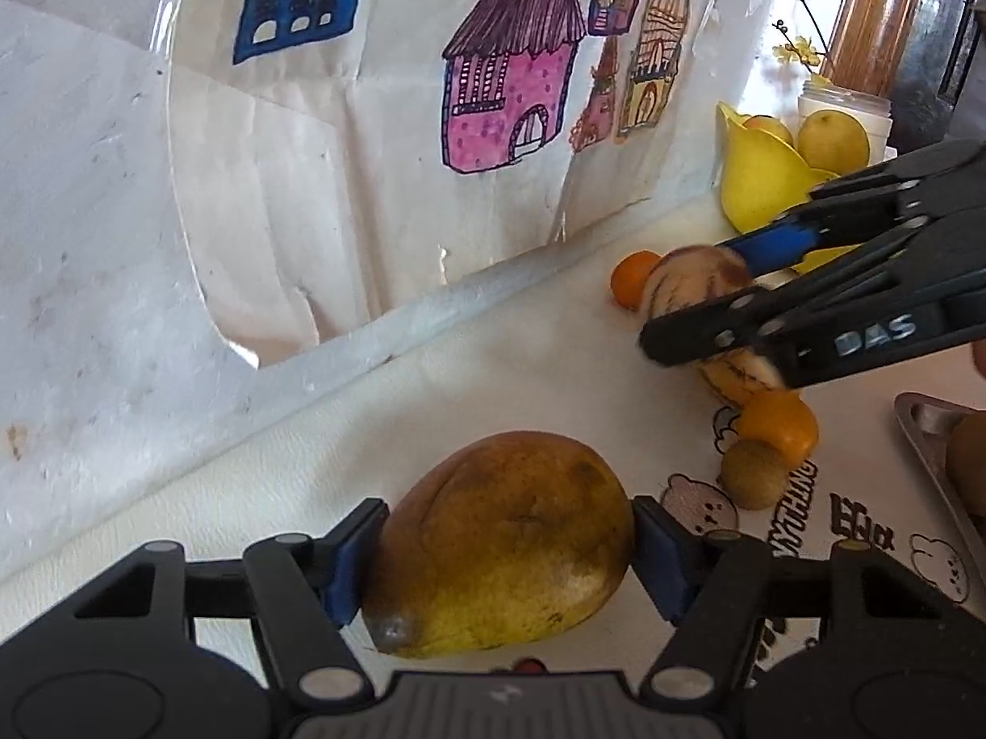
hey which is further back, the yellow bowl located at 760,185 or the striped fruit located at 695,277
yellow bowl

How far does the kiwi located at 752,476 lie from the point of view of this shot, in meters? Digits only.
0.206

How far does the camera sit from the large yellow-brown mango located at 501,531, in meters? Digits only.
0.116

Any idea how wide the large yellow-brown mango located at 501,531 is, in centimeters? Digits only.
5.7

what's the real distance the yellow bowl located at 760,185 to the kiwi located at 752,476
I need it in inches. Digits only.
11.8

